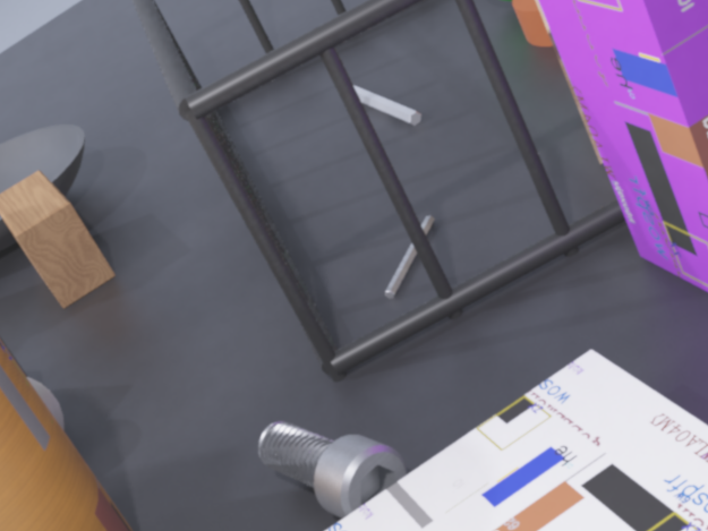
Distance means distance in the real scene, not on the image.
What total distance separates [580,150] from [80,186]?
1.088 feet

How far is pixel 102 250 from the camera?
671 mm

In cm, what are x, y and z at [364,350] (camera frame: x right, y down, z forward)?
(0.4, 3.0, 47.2)

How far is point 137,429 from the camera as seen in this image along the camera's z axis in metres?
0.509

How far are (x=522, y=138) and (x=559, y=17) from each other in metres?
0.058

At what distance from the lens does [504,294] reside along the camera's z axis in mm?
476

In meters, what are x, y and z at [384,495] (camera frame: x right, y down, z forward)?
(0.009, 0.065, 0.379)

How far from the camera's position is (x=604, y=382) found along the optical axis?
0.379 metres

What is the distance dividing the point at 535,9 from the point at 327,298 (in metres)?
0.194

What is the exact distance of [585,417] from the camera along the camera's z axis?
36.9 centimetres

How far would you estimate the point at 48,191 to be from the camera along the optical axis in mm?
641

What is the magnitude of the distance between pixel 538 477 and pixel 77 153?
1.427 ft

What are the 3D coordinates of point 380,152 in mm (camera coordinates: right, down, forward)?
(9, -37, 445)

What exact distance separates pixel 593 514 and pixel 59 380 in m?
0.299

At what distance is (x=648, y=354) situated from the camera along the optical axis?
41.2cm

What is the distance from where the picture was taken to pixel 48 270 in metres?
0.622

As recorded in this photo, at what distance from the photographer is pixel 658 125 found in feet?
1.275

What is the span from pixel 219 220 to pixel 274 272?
0.191 meters
